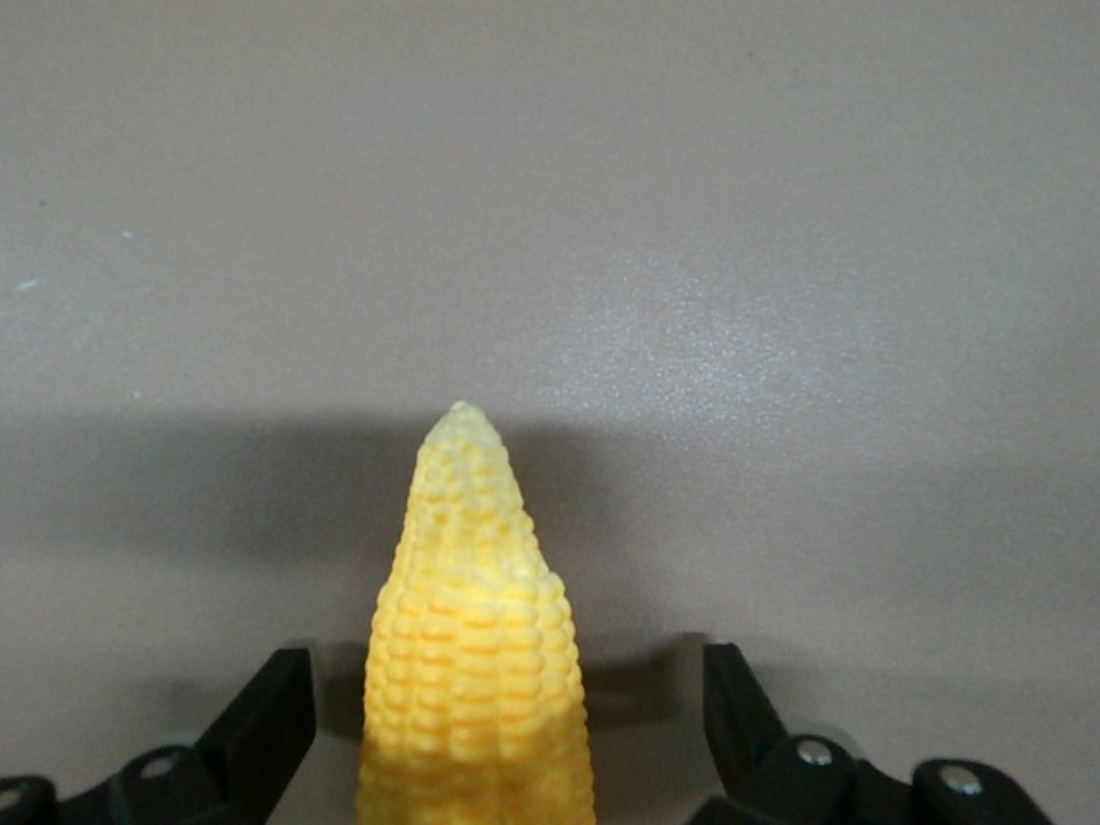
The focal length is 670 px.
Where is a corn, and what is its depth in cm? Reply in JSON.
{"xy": [475, 734], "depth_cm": 11.5}
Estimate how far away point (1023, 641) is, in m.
0.150
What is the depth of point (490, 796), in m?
0.114
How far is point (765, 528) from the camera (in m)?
0.150
